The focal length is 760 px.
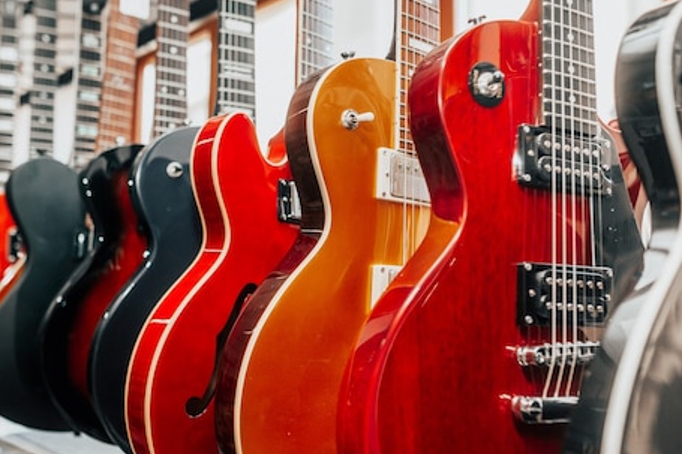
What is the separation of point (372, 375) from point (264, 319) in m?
0.19

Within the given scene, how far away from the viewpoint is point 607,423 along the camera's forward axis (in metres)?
0.55

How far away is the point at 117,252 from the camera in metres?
1.14

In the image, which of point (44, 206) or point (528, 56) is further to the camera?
point (44, 206)

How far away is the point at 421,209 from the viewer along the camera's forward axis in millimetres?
906

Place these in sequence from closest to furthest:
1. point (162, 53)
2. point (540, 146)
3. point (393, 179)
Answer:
point (540, 146) < point (393, 179) < point (162, 53)

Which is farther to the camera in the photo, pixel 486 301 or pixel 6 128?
pixel 6 128

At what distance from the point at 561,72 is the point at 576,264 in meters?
0.19

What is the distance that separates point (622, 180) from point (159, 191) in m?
0.57

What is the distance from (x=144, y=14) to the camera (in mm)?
1458

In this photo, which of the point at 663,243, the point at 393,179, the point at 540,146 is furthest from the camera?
the point at 393,179

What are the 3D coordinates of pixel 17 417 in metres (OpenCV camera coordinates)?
(-0.57, 0.33, 1.29)

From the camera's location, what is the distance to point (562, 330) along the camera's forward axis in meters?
0.71

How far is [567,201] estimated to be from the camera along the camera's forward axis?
2.41 feet

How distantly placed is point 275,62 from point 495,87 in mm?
1325

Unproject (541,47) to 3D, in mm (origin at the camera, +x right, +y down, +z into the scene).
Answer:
(195, -175, 753)

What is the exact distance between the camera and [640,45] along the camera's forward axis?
2.10ft

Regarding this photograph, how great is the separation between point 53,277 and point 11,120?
841 millimetres

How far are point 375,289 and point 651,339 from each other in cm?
32

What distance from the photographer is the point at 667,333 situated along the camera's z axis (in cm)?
57

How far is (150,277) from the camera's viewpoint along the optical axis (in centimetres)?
98

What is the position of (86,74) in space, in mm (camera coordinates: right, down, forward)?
(-580, -348, 1699)

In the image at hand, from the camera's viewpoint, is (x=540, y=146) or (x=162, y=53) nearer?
(x=540, y=146)
